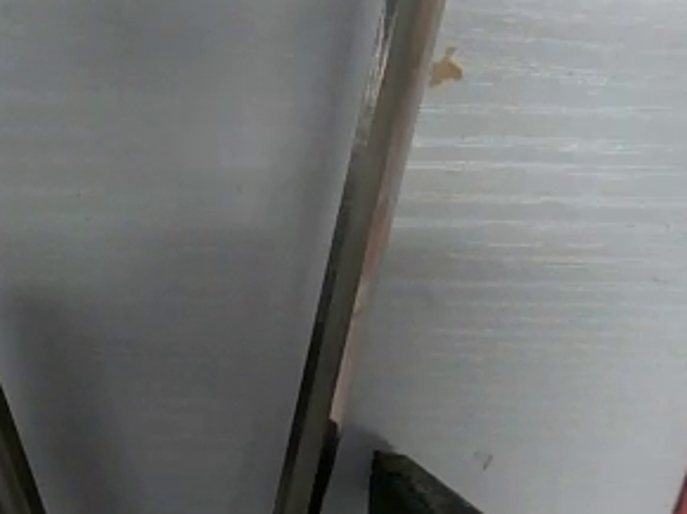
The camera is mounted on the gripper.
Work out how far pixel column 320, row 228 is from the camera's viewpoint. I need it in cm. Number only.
13.4
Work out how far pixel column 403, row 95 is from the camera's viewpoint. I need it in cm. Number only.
13.0
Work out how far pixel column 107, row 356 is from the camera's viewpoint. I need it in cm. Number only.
13.8
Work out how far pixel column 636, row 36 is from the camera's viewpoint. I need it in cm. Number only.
13.0
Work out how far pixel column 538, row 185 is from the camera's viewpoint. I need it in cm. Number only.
13.6
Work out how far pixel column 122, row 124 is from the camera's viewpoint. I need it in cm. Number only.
12.7
